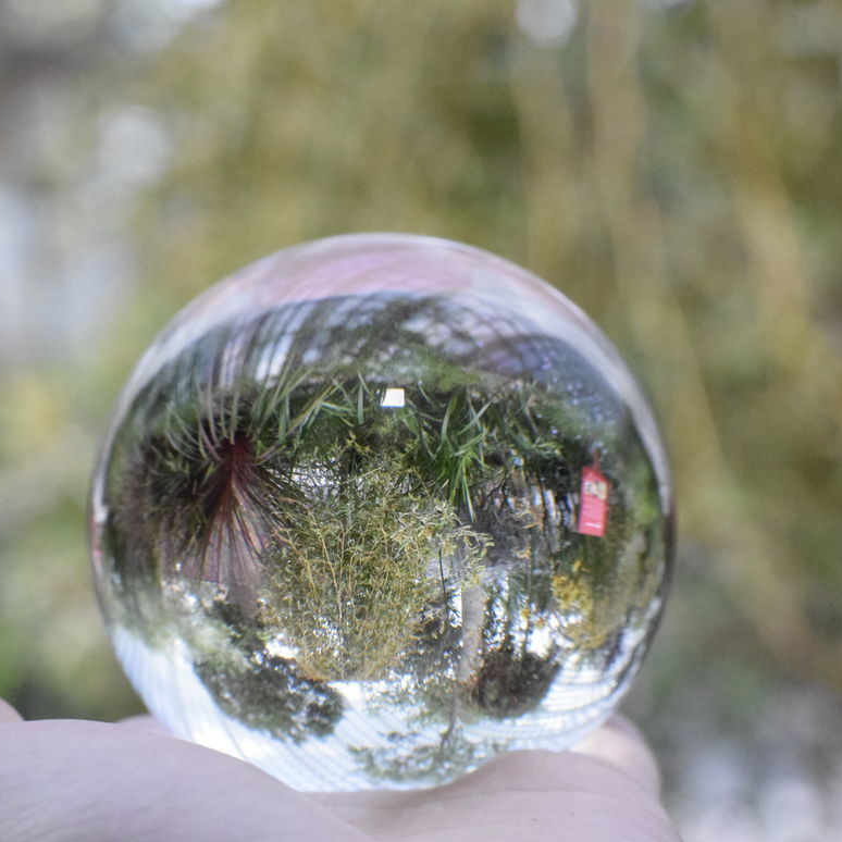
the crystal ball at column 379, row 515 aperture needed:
8.0 centimeters.
